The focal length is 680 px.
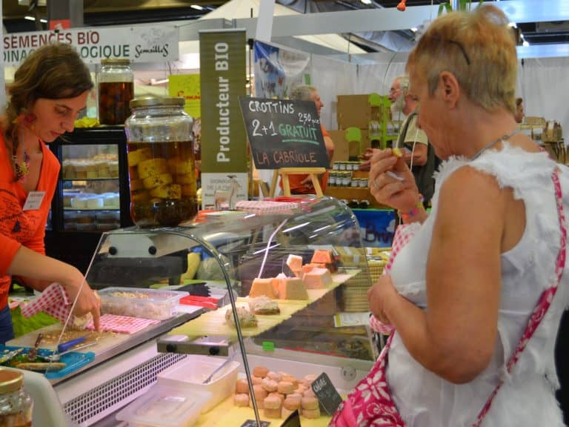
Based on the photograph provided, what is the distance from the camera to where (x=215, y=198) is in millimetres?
4992

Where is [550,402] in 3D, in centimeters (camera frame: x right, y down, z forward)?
(63, 45, 166)

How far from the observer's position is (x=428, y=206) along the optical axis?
7173 mm

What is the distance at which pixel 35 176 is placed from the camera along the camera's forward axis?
2.69 metres

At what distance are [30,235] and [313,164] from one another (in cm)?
205

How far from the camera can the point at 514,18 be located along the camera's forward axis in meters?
8.46

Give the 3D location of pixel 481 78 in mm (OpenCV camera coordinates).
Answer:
(428, -292, 1512)

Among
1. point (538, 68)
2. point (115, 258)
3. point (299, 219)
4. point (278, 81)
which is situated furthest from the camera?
point (538, 68)

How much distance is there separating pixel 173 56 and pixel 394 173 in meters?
5.59

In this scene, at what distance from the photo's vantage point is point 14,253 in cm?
225

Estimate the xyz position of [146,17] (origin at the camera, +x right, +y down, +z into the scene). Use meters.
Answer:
(-3.83, -5.44, 18.81)

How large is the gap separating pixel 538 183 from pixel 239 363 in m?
1.51

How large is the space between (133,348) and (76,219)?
142 inches

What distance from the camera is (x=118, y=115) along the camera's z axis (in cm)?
453

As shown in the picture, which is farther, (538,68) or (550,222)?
(538,68)

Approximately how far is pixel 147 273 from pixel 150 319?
30cm

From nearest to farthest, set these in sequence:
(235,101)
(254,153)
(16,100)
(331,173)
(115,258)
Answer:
(115,258) < (16,100) < (254,153) < (235,101) < (331,173)

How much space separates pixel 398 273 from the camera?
1.64 m

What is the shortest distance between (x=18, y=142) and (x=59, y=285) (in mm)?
646

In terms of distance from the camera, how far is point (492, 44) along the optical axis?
4.97ft

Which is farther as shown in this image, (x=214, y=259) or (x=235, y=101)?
(x=235, y=101)

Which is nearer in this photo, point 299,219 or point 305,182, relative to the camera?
point 299,219

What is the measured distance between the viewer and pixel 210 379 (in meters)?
2.57
